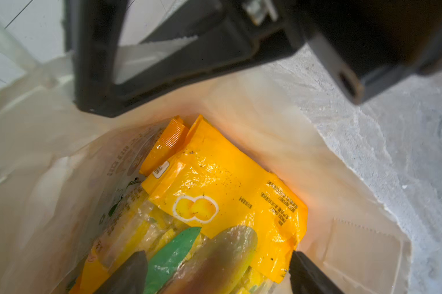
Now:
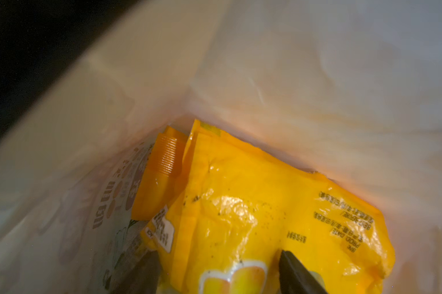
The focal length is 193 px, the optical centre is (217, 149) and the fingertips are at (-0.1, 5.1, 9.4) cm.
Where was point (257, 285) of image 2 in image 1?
[209, 212]
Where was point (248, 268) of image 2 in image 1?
[206, 200]
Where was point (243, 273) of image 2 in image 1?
[202, 200]
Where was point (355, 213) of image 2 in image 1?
[287, 200]
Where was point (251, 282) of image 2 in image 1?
[205, 207]
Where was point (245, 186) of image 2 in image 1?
[220, 157]
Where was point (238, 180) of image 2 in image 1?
[218, 153]
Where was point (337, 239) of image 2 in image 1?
[273, 215]
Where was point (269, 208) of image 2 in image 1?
[229, 175]
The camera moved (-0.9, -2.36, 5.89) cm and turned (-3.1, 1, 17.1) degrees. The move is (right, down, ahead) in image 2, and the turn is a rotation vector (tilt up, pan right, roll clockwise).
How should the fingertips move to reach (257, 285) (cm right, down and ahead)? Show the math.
In image 1: (209, 212)
Lens distortion: small
Corrected for the turn = (209, 212) rotated by (3.1, -1, -17.1) degrees = (223, 201)
Shift in y = 201 - 285 = -84 px
Pixels from centre = 201 - 149 = 52 px
Depth = (focal length · move down - pixels from centre · move ahead) / shift = (193 · (-2.36) - 52 · 5.89) / (-84) = (-455.48 - 306.28) / (-84) = -761.76 / (-84) = 9.1 cm
Right of the camera ≈ 1.9 cm
Down from the camera ≈ 6.0 cm
From the fingertips = (right, down, depth) - fingertips = (1.9, 6.0, 9.1) - (-0.1, 5.1, 9.4) = (2.0, 0.9, -0.3) cm
Between the fingers? yes
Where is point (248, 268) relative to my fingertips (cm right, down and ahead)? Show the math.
In image 1: (206, 200)
Lens distortion: small
Corrected for the turn = (206, 200) rotated by (3.1, -1, -17.1) degrees = (217, 191)
Shift in y = 191 - 268 = -77 px
Pixels from centre = 191 - 149 = 42 px
Depth = (focal length · move down - pixels from centre · move ahead) / shift = (193 · (-2.36) - 42 · 5.89) / (-77) = (-455.48 - 247.38) / (-77) = -702.86 / (-77) = 9.1 cm
Right of the camera ≈ 1.5 cm
Down from the camera ≈ 5.3 cm
From the fingertips = (right, down, depth) - fingertips = (1.5, 5.3, 9.1) - (-0.1, 5.1, 9.4) = (1.6, 0.2, -0.3) cm
Between the fingers? yes
